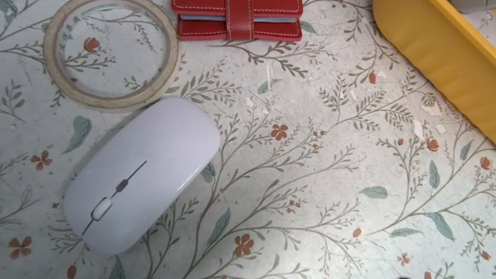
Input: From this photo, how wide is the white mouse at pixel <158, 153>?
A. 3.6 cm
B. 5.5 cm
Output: B.
